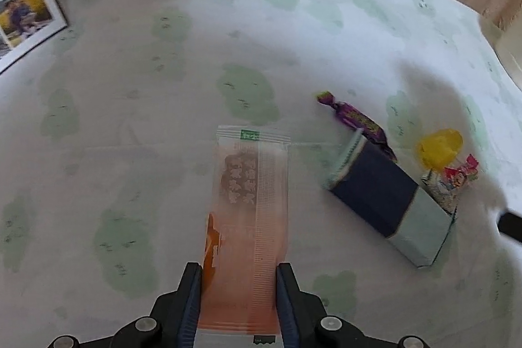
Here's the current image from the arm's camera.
Looking at the orange packet, how wide is it? 0.037 meters
I'd like the distance from the camera to the pale green-patterned cloth. 0.203 meters
Estimate the true distance between the pale green-patterned cloth at pixel (60, 205) and the orange packet at pixel (246, 238). 0.175 meters
How far is the orange packet from me, looking through this camera? 0.124 meters
